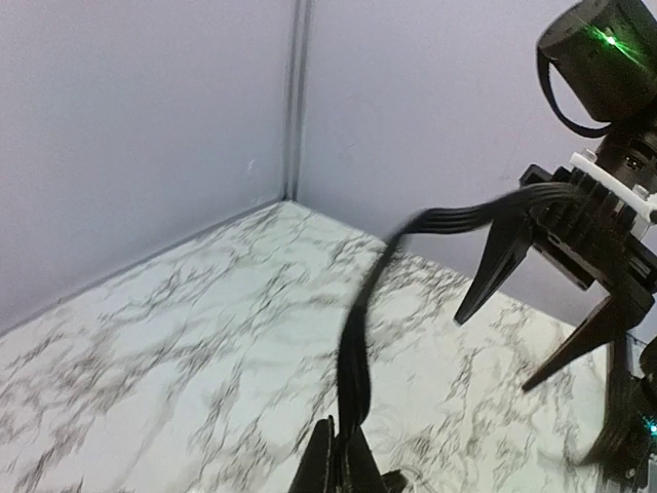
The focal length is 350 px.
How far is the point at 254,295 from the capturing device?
0.481 meters

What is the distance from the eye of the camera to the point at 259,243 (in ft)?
1.960

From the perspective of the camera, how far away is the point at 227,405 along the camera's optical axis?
12.94 inches

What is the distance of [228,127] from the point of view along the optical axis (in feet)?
1.949

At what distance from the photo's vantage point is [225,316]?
438 mm

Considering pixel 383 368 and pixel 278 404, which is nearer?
pixel 278 404

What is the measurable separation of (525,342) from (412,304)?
0.179 meters

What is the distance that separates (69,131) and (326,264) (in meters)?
0.446

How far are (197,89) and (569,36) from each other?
54.0cm

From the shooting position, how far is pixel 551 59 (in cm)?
14.6

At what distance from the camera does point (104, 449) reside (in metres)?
0.254

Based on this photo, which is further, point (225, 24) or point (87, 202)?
point (225, 24)

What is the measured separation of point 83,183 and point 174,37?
0.259 m

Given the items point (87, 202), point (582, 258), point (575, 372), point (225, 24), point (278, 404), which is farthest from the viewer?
point (225, 24)

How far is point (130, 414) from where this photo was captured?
0.295 meters

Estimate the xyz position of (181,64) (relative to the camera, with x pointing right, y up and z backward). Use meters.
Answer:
(-0.243, 0.299, -0.457)

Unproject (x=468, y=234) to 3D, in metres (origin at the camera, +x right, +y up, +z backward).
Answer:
(0.237, 0.033, -0.585)
